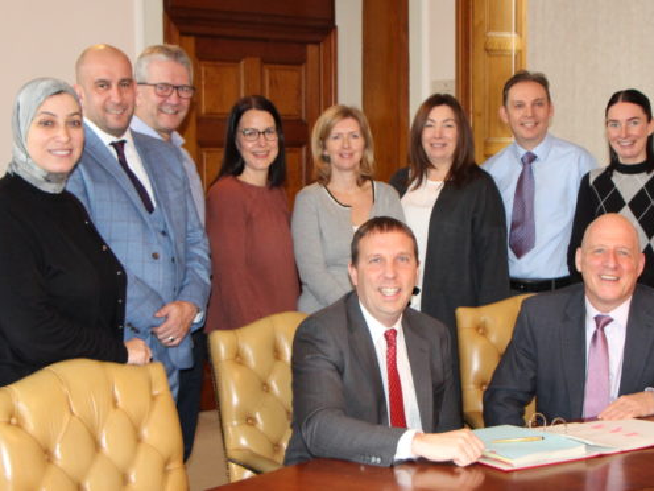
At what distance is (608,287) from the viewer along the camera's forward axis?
292 centimetres

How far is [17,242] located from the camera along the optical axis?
2.57 metres

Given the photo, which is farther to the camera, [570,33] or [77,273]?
[570,33]

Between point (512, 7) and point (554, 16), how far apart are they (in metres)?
0.88

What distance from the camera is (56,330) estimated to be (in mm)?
2615

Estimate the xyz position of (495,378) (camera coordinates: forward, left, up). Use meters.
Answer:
(3.02, -0.51, -0.40)

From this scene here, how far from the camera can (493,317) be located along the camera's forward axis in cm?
350

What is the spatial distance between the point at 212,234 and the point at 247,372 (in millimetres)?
995

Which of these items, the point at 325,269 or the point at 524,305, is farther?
the point at 325,269

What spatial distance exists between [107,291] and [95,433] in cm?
55

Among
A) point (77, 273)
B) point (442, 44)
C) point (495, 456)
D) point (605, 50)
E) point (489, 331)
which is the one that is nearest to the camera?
point (495, 456)

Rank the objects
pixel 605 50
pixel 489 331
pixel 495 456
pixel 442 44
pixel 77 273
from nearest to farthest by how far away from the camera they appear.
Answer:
pixel 495 456 → pixel 77 273 → pixel 489 331 → pixel 605 50 → pixel 442 44

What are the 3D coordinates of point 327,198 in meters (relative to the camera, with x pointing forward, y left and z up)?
(3.90, 0.00, 0.18)

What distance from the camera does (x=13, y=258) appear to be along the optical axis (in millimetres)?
2557

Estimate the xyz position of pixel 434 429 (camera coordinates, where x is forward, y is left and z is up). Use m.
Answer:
(2.73, -0.29, -0.50)

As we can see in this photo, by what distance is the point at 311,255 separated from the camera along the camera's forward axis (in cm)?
381

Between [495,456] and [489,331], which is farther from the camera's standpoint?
[489,331]

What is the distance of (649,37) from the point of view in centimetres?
501

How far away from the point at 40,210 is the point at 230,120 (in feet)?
4.57

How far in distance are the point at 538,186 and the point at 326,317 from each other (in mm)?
1846

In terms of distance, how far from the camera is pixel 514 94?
13.9ft

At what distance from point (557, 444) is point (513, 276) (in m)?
1.99

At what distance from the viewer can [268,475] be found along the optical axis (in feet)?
7.28
